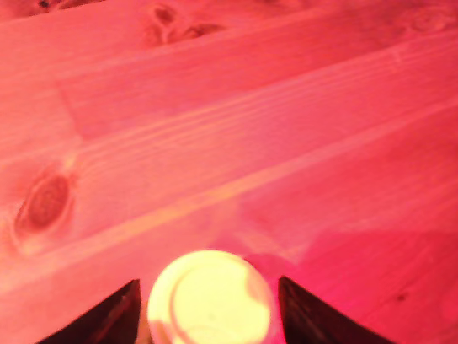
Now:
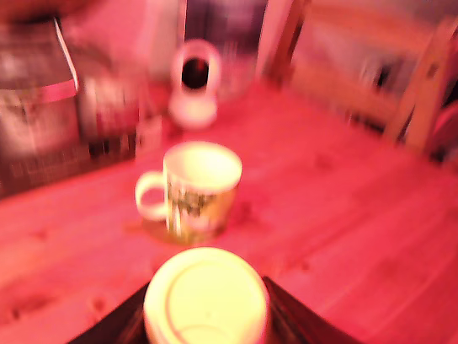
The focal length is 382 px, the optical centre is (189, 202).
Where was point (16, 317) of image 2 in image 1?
[48, 11]
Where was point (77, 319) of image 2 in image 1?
[134, 30]
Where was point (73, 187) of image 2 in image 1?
out of view
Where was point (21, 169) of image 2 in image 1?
out of view
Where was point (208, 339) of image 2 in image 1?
moved
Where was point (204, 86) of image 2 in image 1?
out of view
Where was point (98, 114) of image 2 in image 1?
out of view
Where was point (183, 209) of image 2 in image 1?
out of view
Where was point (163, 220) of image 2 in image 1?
out of view
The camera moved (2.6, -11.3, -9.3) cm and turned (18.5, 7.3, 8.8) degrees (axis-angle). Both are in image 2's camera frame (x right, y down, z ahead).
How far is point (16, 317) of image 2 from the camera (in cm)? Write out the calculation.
Match in image 1: (48, 11)
Lens distortion: small
Corrected for the turn = (48, 11) rotated by (-18.5, -7.3, -8.8) degrees = (-12, 167)
Disparity in y = 167 - 317 = -150 px
Pixels from centre = 167 - 202 = -35 px
Depth = (focal length × move down - pixels from centre × move ahead) / disparity = (382 × (-11.3) - (-35) × (-9.3)) / (-150) = (-4316.6 - 325.5) / (-150) = -4642.1 / (-150) = 30.9 cm
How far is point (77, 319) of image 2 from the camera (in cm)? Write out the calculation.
Match in image 1: (134, 30)
Lens distortion: small
Corrected for the turn = (134, 30) rotated by (-18.5, -7.3, -8.8) degrees = (74, 174)
Disparity in y = 174 - 319 = -145 px
Pixels from centre = 174 - 202 = -28 px
Depth = (focal length × move down - pixels from centre × move ahead) / disparity = (382 × (-11.3) - (-28) × (-9.3)) / (-145) = (-4316.6 - 260.4) / (-145) = -4577 / (-145) = 31.6 cm
